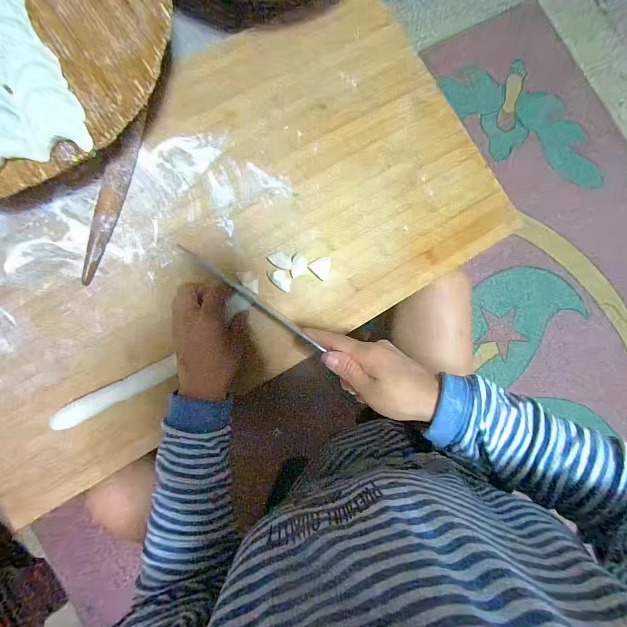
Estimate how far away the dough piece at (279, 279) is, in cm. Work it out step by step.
Opposite edges: (268, 277), (291, 277)
Actual span ≈ 3.0 cm
Span in pixels = 291 - 268 = 23 px
Focal length ≈ 320 px
Depth = focal length · actual span / span in pixels = 320 · 3.0 / 23 = 41.7 cm
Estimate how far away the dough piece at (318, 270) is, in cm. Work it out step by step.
Opposite edges: (323, 257), (323, 281)
Actual span ≈ 3.3 cm
Span in pixels = 281 - 257 = 24 px
Depth = focal length · actual span / span in pixels = 320 · 3.3 / 24 = 44.0 cm
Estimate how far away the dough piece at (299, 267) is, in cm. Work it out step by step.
Opposite edges: (297, 253), (297, 277)
Actual span ≈ 3.2 cm
Span in pixels = 277 - 253 = 24 px
Depth = focal length · actual span / span in pixels = 320 · 3.2 / 24 = 42.7 cm
